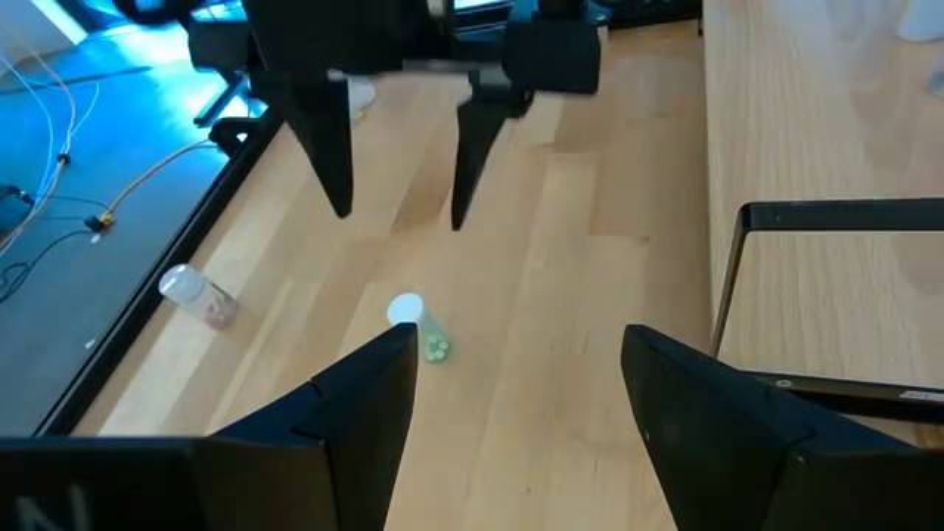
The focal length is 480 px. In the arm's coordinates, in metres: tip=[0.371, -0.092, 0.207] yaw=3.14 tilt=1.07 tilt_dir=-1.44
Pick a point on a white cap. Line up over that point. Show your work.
White cap: at (404, 310)
Going straight down, the gripper lands: below the image
Gap right in the image ≈ -0.096 m
Gap up in the image ≈ 0.133 m
Image right, in the arm's axes = (cos(yaw), sin(yaw)) = (cos(3.14), sin(3.14)) = (-1.000, 0.002)
Image up, in the arm's axes = (-sin(yaw), cos(yaw)) = (-0.002, -1.000)
Move = gap right × image right + gap up × image up = -0.096 × (-1.000, 0.002) + 0.133 × (-0.002, -1.000) = (0.096, -0.133) m
Target = tip + move = (0.371, -0.092) + (0.096, -0.133) = (0.467, -0.225) m
Distance to move = √(0.096² + (-0.133)²) = 0.164 m
Lined up before the move (within 0.02 m)? 0.164 ≥ 0.02, so no
